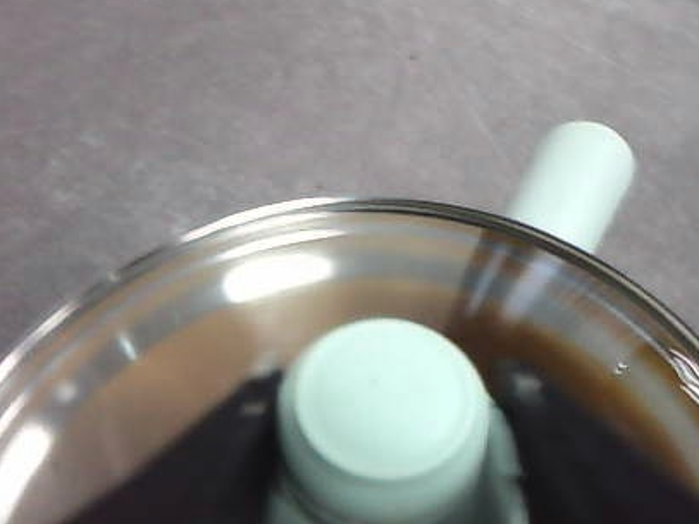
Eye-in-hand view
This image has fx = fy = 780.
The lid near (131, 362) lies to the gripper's left.
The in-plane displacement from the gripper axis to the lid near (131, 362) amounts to 5.8cm to the left and 2.2cm down.
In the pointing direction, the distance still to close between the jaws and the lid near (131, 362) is 4.3cm.
